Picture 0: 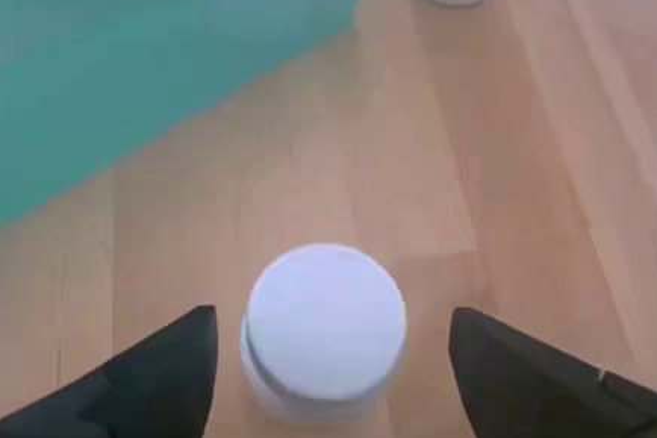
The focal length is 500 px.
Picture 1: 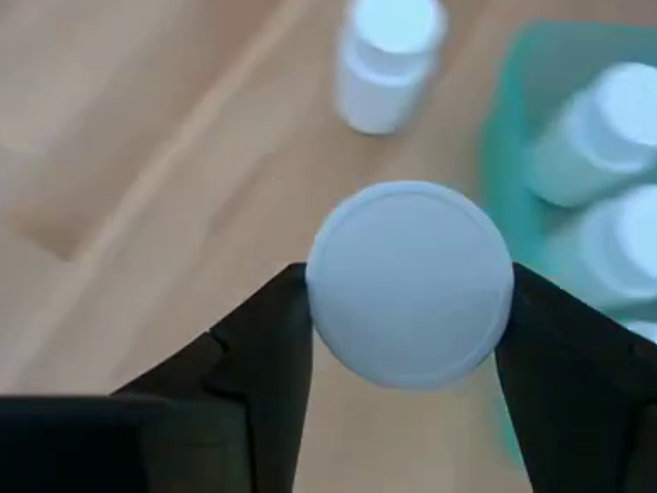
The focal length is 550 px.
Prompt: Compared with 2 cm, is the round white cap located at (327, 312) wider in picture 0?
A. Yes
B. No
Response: A. Yes

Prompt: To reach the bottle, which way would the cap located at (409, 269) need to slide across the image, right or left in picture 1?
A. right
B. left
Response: A. right

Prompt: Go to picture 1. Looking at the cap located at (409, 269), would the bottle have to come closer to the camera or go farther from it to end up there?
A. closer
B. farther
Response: A. closer

